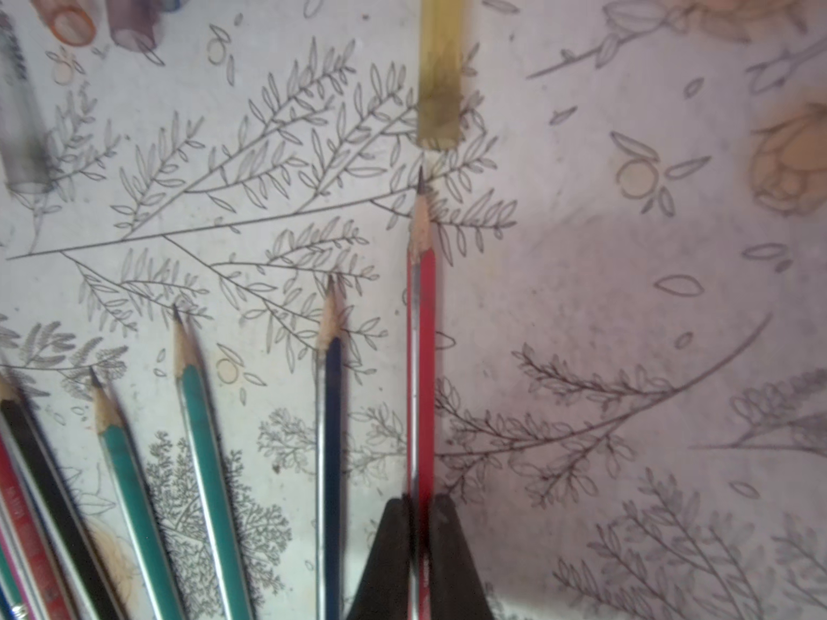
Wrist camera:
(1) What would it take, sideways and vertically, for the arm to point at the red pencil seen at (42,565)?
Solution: Left: 5.5 inches, down: 1.9 inches
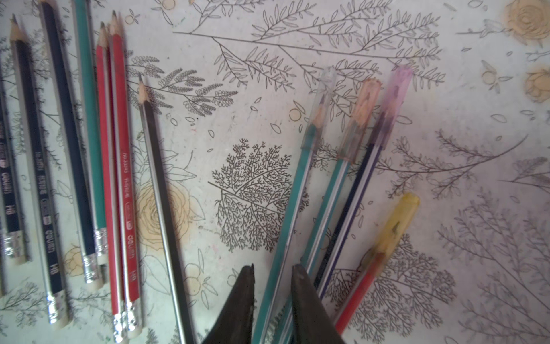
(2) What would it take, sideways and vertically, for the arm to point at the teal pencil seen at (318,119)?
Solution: Right: 1.0 inches, up: 2.4 inches
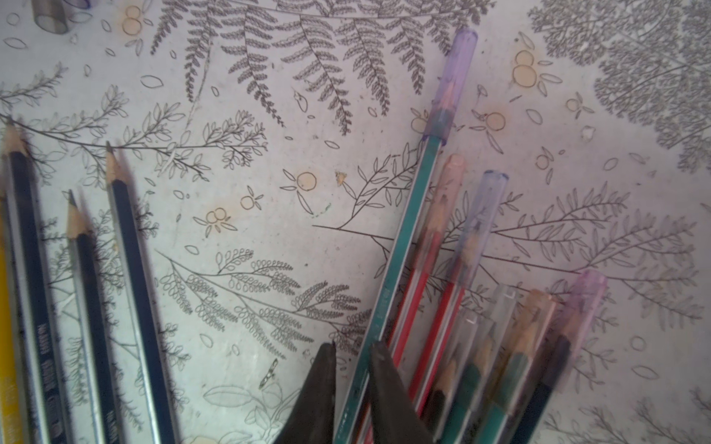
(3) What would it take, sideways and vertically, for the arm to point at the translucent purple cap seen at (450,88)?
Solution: Right: 1.7 inches, up: 3.4 inches
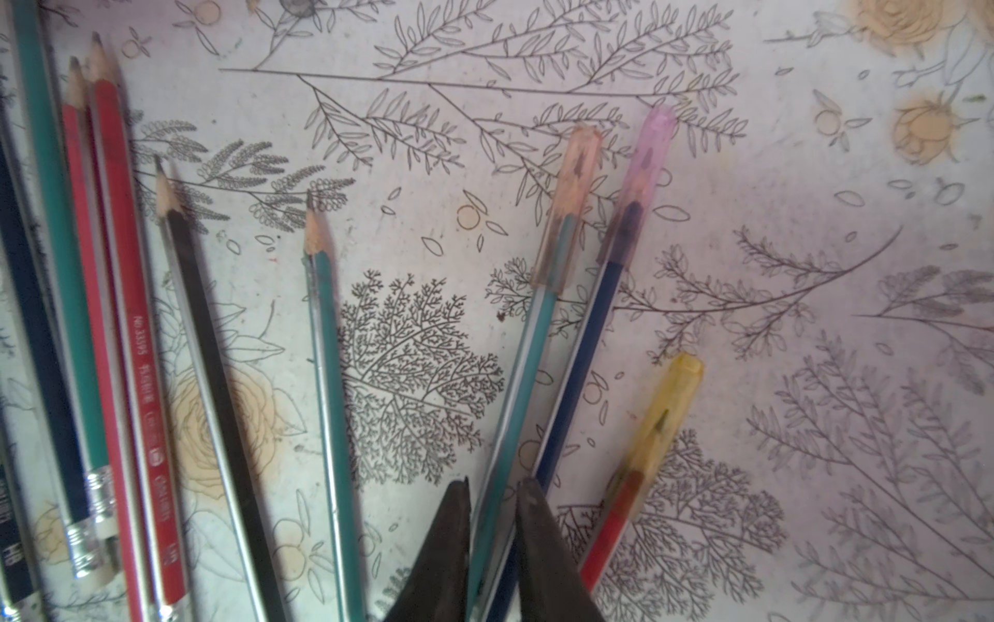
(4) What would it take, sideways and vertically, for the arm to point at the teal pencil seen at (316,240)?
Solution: Left: 2.2 inches, up: 2.2 inches
